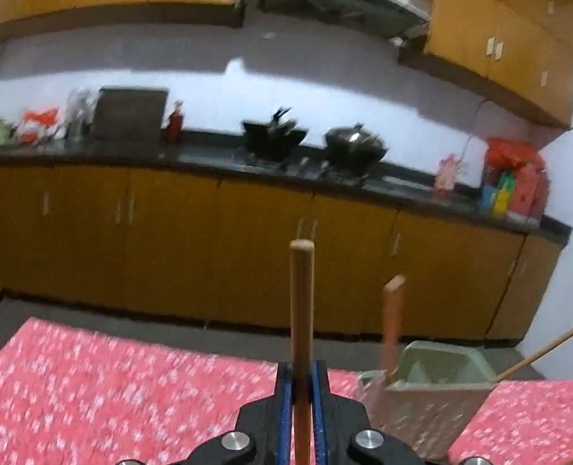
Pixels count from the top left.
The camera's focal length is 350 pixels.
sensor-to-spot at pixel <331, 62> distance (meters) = 1.78
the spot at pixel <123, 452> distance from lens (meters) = 0.28
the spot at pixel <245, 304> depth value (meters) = 1.54
